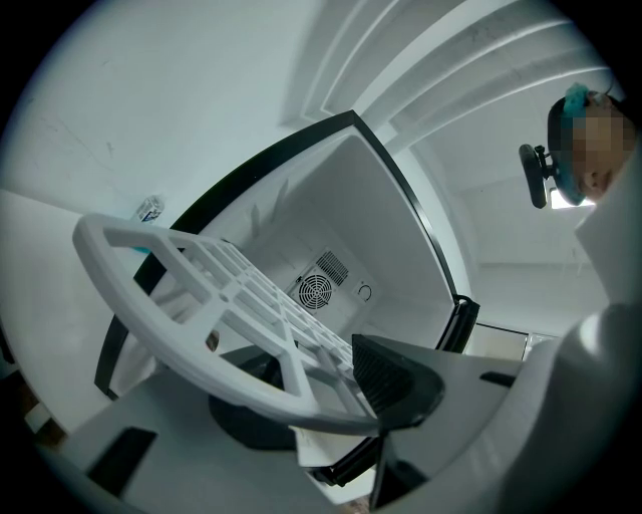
Between the surface at 270,363 and the surface at 375,125, how much farther out is the latter, in cm? Roughly is fine. Number only.

65

Between the surface at 405,223 and the surface at 295,255, how much farther out is the latter, in cm? Roughly is fine. Number only.

13

Between the surface at 345,140 and the surface at 442,334, how much farther out is the latter, in cm? Roughly is fine. Number only.

9

